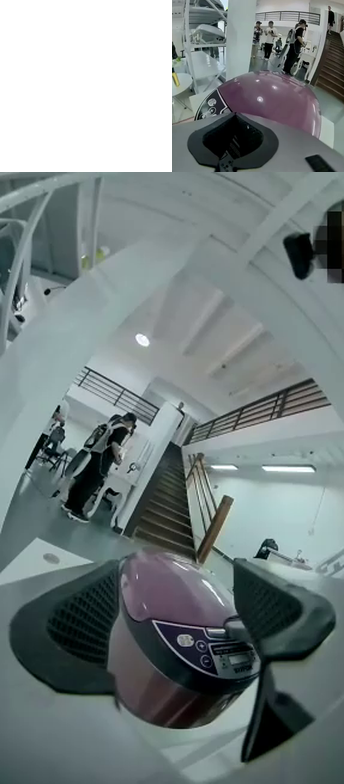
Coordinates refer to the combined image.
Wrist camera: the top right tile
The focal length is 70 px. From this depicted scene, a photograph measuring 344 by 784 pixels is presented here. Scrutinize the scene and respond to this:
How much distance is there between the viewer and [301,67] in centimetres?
339.5

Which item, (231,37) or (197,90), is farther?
(197,90)

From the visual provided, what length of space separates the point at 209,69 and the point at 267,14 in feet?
24.667

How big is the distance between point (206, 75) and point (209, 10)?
0.824 metres

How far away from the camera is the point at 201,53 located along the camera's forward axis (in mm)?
1676

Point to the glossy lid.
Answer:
[274, 97]

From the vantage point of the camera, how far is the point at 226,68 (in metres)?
0.926

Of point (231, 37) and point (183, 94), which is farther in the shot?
point (183, 94)

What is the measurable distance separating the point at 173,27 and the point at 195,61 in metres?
3.924

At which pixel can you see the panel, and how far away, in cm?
[205, 110], 11.7 cm

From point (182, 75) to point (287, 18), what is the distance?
24.434 ft

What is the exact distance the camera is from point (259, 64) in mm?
3000

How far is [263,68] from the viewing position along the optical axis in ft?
8.959

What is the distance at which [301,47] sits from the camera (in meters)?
1.863

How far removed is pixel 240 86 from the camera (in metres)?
0.167

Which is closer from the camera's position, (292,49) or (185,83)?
(185,83)

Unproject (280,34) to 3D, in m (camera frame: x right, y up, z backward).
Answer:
(2.097, 4.152, -5.596)

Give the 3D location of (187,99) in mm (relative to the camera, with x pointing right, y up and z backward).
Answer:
(-1333, -315, -1042)

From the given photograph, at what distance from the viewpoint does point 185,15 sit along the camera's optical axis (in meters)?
0.286
